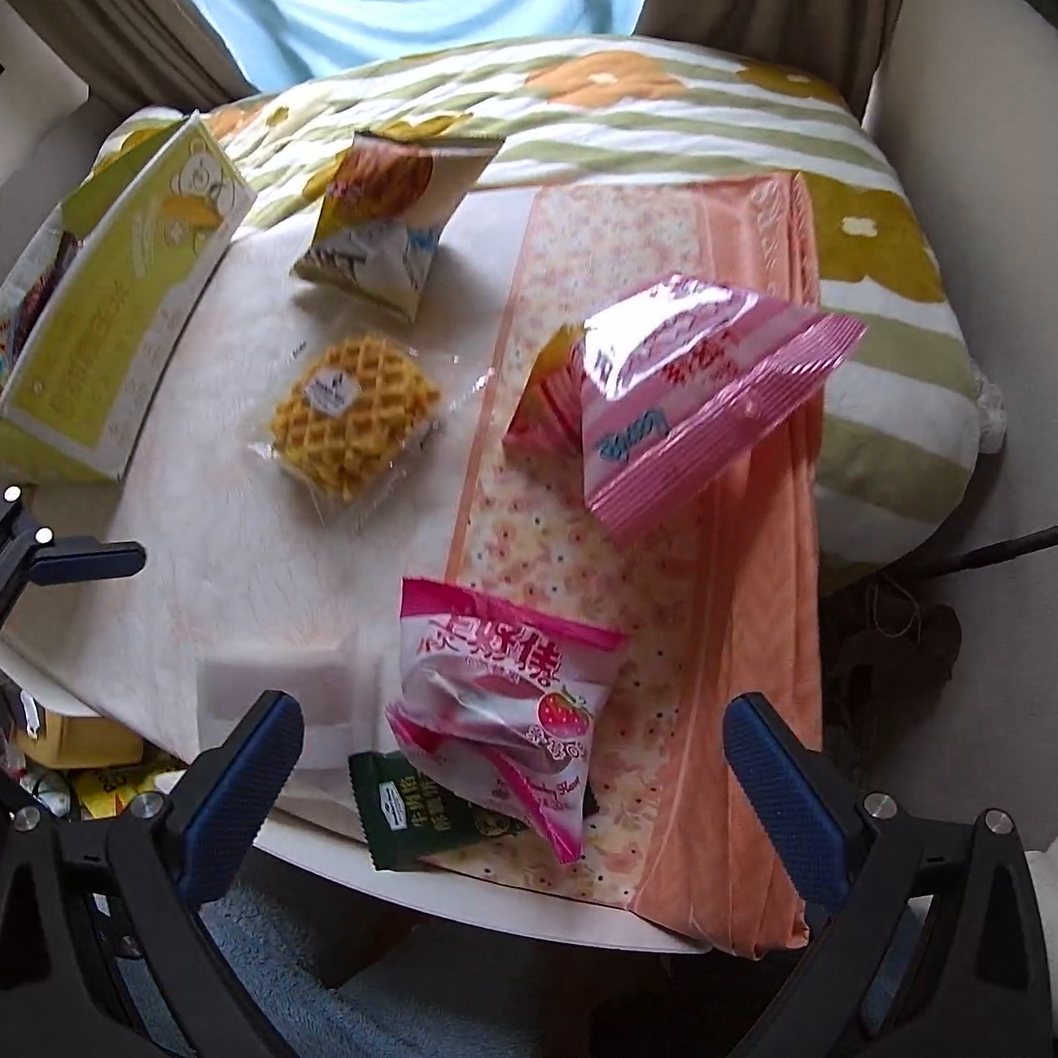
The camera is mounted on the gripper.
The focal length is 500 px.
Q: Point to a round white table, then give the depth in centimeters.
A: [325, 850], 18.5 centimetres
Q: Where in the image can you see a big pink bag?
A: [679, 400]
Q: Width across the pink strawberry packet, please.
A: 6.6 centimetres
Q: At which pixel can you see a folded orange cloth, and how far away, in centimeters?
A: [761, 652], 14.0 centimetres
